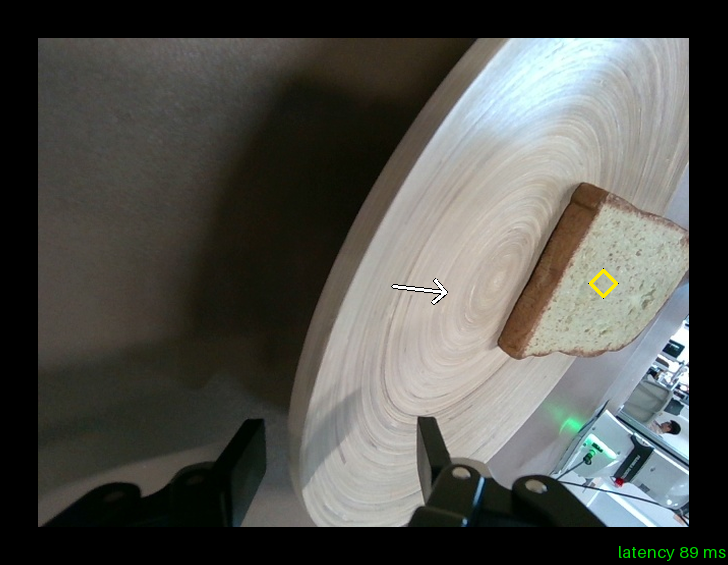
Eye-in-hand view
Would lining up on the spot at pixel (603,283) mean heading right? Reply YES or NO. YES
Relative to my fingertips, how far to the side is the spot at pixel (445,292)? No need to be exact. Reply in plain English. Compared with the fingertips, the spot at pixel (445,292) sits off to the side by 49 millimeters to the right.
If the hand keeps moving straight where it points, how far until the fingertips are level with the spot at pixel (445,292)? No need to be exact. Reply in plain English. The forward offset of the spot at pixel (445,292) from the gripper's fingertips along the approach axis is 35 millimeters.
